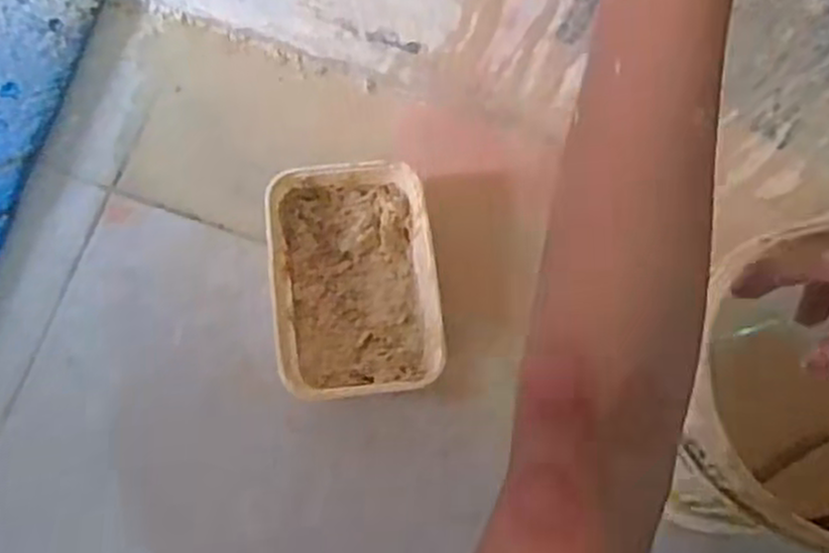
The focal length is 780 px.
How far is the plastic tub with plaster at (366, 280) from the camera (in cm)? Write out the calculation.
Edge pixels: (354, 163), (354, 397)
Actual size: about 17.8 cm
Size in the image = 397 - 163 = 234 px
Depth = focal length * actual size / size in the image = 780 * 17.8 / 234 = 59.3 cm
